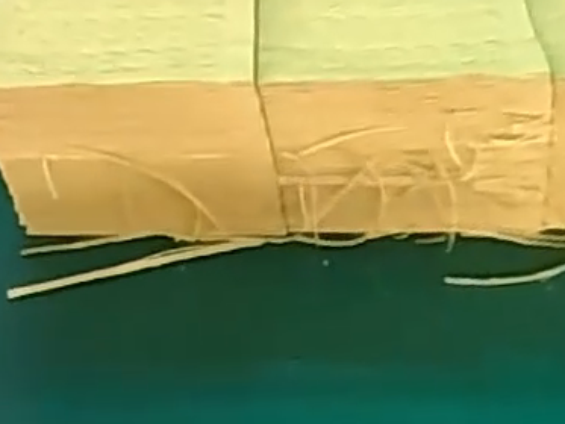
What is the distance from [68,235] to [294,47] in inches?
7.11

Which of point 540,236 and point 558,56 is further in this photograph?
point 540,236

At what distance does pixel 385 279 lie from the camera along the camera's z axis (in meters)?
0.587

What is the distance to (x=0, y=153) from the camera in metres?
0.560

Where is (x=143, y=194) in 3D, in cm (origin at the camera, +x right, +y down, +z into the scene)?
(-8.3, -1.0, 58.4)

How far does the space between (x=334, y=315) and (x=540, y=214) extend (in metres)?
0.143

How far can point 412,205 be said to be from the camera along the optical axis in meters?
0.597

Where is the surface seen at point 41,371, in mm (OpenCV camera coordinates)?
(-133, 88, 546)

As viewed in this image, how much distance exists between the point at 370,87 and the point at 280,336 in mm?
151

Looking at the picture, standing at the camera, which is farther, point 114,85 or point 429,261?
point 429,261

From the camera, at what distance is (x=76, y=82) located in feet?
1.755

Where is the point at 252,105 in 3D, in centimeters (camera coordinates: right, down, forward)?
(-1.7, -5.9, 54.3)

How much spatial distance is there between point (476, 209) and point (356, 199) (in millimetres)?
74

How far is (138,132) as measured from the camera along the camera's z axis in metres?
0.556

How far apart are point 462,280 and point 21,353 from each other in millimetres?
257

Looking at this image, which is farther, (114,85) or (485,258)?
(485,258)

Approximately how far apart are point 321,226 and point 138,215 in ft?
0.367

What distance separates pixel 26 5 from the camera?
58.6 cm

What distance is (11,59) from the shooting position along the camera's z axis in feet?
1.811

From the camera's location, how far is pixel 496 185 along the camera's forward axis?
58.6cm

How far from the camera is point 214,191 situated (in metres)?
0.586
